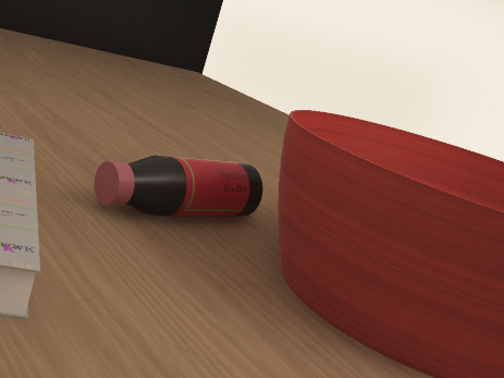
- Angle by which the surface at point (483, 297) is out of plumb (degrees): 14
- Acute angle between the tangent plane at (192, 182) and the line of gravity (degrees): 29
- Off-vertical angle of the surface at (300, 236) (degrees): 17
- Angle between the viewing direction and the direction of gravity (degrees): 76
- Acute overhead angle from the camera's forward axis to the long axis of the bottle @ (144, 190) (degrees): 42
